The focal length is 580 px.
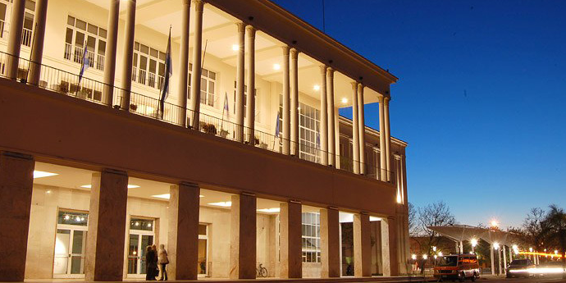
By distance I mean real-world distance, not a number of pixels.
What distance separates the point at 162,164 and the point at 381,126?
20.3 m

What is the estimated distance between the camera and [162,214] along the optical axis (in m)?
29.7

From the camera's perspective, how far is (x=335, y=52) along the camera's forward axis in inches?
1412

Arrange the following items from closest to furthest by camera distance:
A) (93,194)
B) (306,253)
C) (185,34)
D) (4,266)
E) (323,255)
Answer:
(4,266) < (93,194) < (185,34) < (323,255) < (306,253)

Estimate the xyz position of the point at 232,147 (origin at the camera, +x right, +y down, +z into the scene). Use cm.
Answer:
(-232, 26, 2680)

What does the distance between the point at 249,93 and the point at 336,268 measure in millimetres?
11087

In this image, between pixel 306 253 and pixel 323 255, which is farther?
pixel 306 253

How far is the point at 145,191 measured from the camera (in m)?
26.7

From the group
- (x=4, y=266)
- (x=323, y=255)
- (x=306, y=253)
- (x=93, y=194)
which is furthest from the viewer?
(x=306, y=253)

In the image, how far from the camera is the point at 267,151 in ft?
94.7

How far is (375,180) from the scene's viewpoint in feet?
124

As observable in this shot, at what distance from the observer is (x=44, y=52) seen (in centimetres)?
2408

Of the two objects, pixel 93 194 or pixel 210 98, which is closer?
pixel 93 194

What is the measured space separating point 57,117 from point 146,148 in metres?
3.88

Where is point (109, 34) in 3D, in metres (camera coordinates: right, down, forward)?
(-6.74, -4.18, 22.64)

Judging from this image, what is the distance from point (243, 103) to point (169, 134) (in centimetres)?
559

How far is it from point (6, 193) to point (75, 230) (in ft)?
27.4

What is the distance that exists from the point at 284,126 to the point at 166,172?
9.17m

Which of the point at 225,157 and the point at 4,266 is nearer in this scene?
the point at 4,266

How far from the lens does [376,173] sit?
47175 millimetres

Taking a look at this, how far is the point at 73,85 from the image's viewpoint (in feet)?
80.3

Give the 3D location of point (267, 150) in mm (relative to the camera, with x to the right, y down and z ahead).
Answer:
(-789, 446, 28766)

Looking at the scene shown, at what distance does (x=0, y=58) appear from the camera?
2274 centimetres
